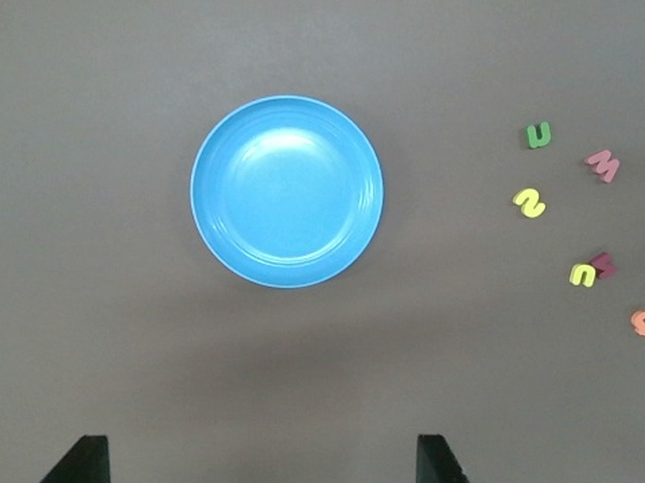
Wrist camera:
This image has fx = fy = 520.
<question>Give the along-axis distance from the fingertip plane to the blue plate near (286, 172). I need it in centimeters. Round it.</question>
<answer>40 centimetres.</answer>
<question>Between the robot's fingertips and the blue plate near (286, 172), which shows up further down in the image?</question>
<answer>The robot's fingertips.</answer>
